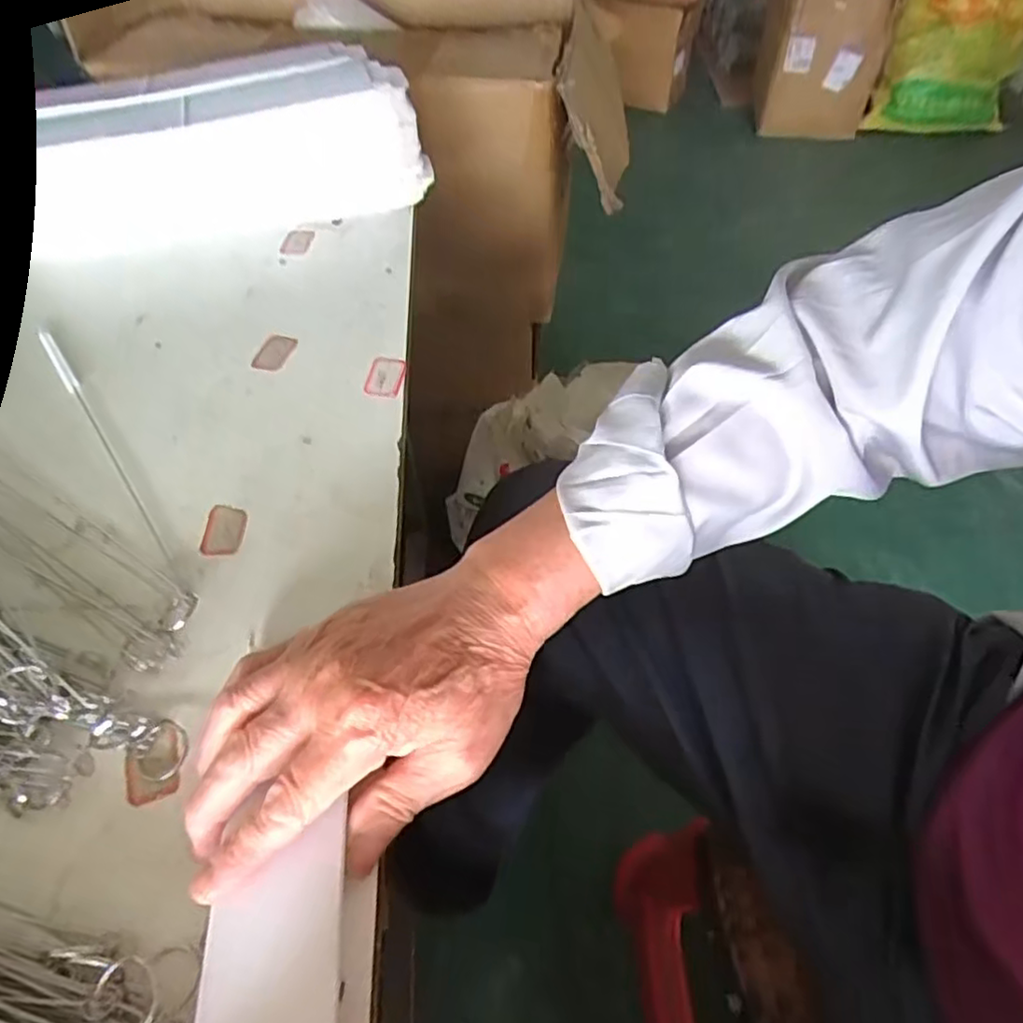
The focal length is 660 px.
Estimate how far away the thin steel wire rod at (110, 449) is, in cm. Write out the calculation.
Edges: (42, 329), (171, 563)
Physical span ≈ 17.6 cm
Span in the image = √((171 - 42)² + (563 - 329)²) = 267 px
Depth = focal length × physical span / span in the image = 660 × 17.6 / 267 = 43.5 cm
